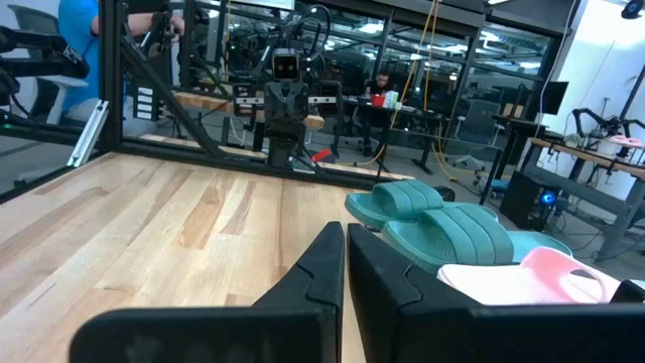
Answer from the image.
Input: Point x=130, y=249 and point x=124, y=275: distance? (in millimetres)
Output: 53
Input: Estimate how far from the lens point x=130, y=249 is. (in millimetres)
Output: 395
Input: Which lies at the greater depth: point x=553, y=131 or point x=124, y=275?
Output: point x=553, y=131
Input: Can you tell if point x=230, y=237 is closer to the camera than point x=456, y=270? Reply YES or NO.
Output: NO
